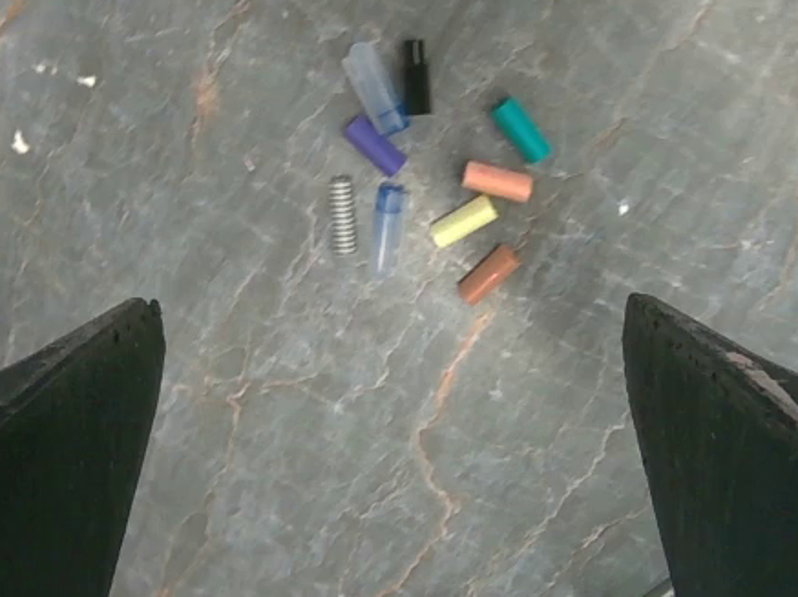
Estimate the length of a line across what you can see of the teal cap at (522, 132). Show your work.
True span: about 3.0 cm
Endpoints: (500, 104), (542, 157)
Apparent span = sqrt((542 - 500)^2 + (157 - 104)^2) = 68 px
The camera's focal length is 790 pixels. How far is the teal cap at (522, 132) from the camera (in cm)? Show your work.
Distance from the camera = focal length * true span / apparent span = 790 * 3.0 / 68 = 34.9 cm
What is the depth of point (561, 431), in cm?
38.8
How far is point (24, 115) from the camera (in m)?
0.377
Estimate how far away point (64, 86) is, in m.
0.373
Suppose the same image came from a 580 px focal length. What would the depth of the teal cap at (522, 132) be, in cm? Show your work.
Distance from the camera = focal length * true span / apparent span = 580 * 3.0 / 68 = 25.6 cm
